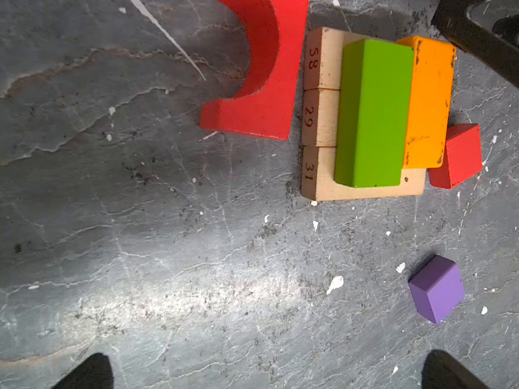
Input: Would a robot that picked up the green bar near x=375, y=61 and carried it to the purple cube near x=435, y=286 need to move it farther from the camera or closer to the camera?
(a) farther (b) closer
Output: a
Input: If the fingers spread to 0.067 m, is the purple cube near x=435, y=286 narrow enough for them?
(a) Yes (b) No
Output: a
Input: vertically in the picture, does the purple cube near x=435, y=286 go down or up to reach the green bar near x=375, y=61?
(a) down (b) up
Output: b
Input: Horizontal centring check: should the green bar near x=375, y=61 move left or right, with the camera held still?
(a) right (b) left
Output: b
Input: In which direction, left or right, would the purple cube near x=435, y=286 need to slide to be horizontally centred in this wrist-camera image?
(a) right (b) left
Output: b
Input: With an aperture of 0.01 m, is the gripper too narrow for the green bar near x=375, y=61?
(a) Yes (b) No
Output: a
